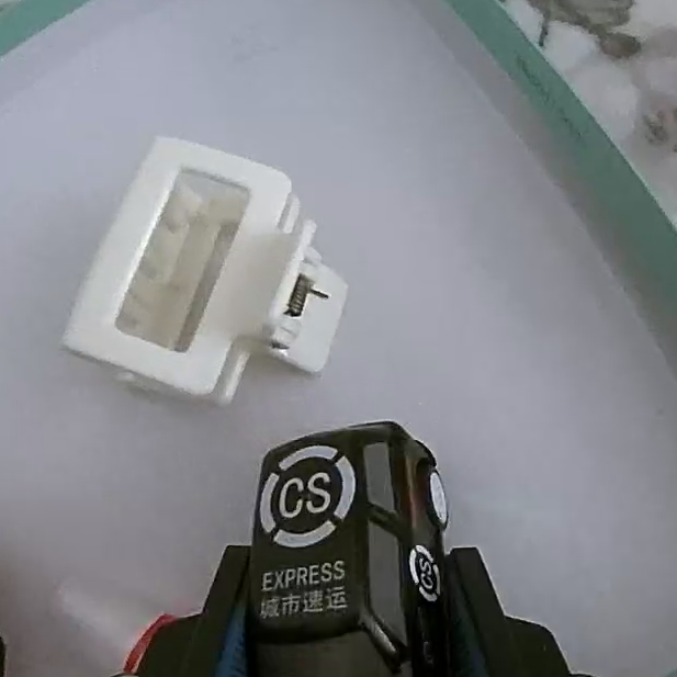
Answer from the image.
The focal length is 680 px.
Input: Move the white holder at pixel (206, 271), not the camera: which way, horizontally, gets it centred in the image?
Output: Right.
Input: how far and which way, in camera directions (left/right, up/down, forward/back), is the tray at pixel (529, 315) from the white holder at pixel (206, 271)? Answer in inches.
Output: Right: 2.7 inches, down: 0.3 inches and forward: 0.5 inches.
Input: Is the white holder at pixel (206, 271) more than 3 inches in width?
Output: Nope.
